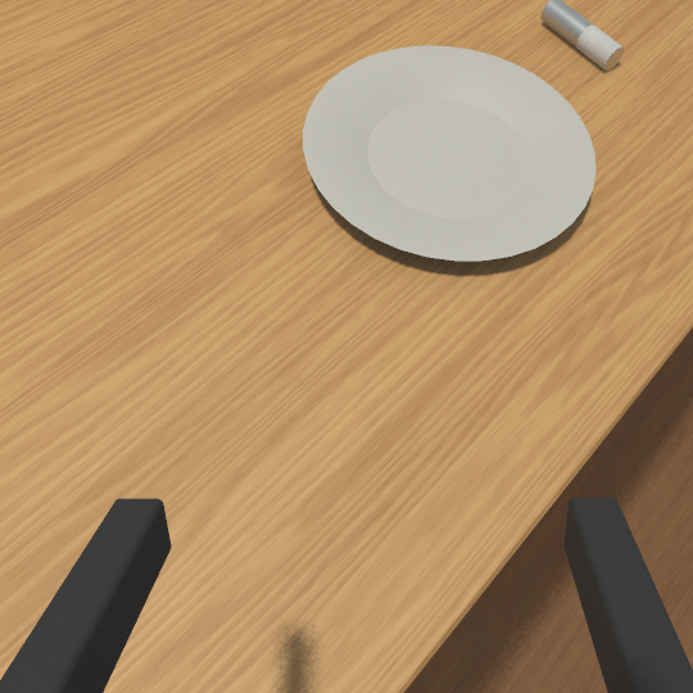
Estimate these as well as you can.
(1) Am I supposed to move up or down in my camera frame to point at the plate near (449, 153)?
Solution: up
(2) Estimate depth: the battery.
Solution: 19.1 inches
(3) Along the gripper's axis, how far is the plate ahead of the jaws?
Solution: 12.7 inches
